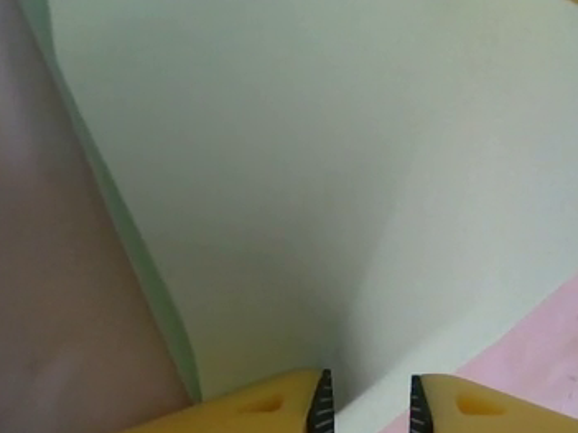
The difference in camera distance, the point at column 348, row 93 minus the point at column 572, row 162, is -31mm.
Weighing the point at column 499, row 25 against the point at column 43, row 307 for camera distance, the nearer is the point at column 43, row 307.
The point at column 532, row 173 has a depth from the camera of 110mm.
